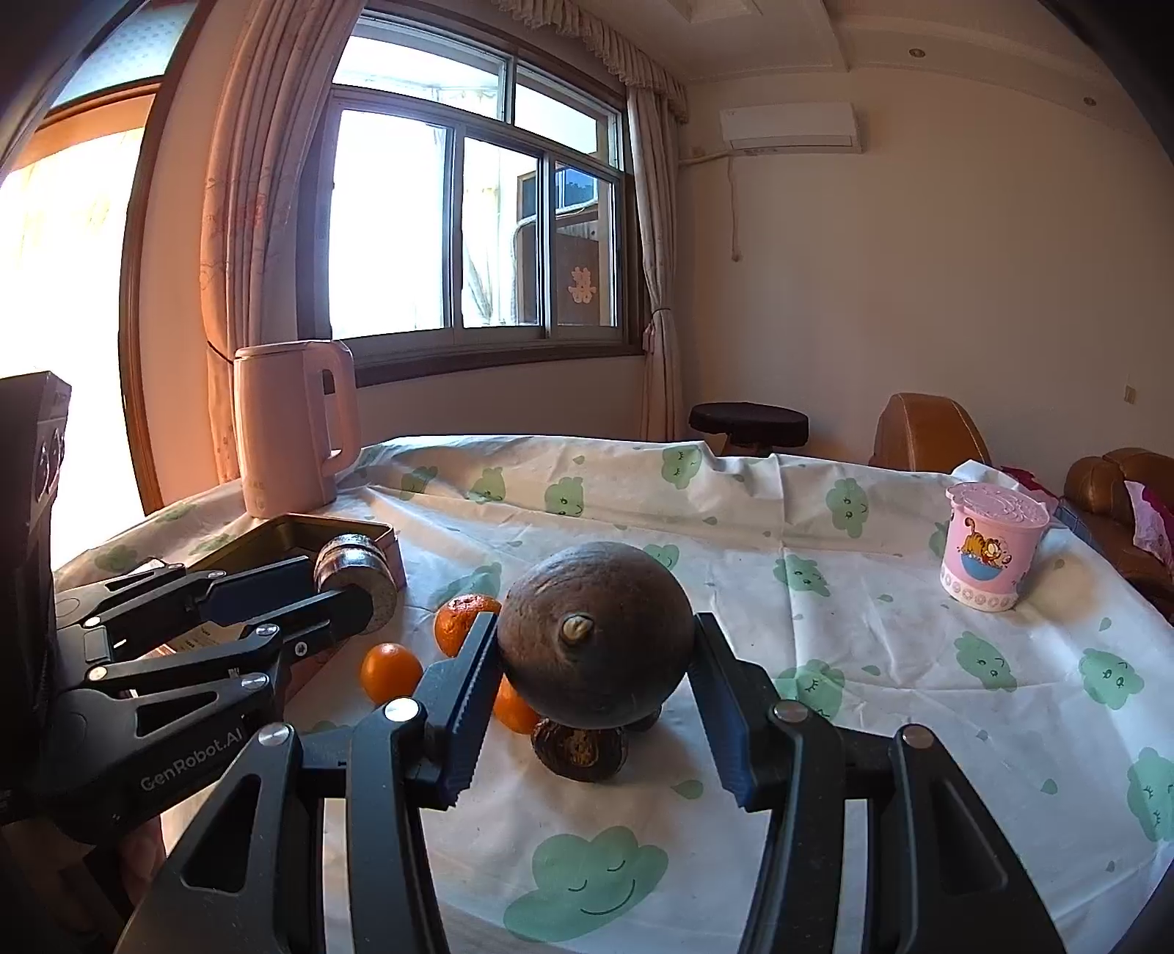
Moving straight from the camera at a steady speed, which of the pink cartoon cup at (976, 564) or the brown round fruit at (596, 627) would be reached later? the pink cartoon cup
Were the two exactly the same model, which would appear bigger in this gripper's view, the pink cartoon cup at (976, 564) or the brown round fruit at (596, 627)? the brown round fruit
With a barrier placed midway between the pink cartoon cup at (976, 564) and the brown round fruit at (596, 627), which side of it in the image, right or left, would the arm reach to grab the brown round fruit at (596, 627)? left
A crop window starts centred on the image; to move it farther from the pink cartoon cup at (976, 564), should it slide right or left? left
